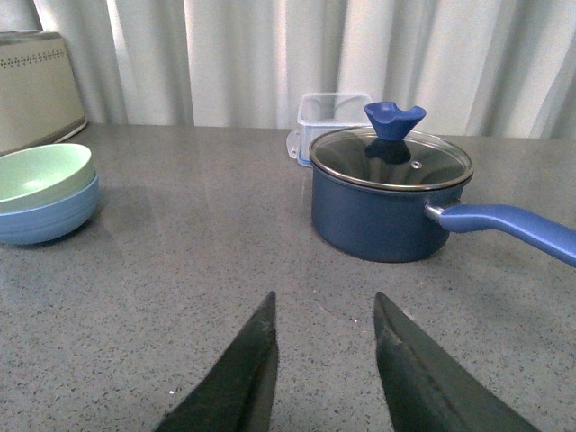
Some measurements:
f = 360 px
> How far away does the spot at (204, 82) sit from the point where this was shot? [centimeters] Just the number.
72.7
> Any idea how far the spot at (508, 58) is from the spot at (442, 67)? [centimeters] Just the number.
12.8
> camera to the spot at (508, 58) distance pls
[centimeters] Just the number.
68.0
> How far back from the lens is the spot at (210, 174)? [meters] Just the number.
0.559
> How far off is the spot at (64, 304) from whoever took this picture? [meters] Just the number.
0.316
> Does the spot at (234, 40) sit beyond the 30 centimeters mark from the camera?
Yes.
